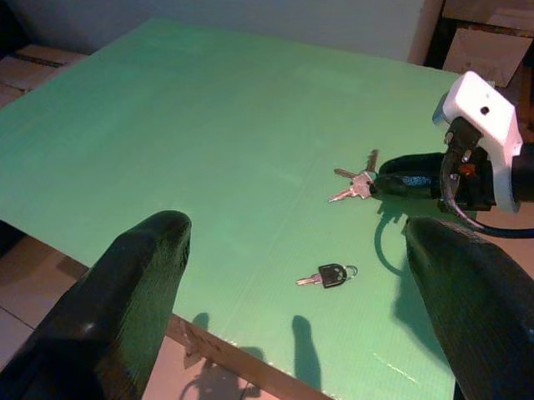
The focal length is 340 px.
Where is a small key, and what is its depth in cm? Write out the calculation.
Pixel: (332, 274)
Opposite edges: (297, 284), (346, 271)
Span in the image = √((346 - 297)² + (284 - 271)²) = 51 px
Real span ≈ 4.5 cm
Depth = focal length · real span / span in the image = 340 · 4.5 / 51 = 30.0 cm
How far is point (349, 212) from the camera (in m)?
0.339
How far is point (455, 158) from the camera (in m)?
0.217
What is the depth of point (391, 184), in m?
0.310
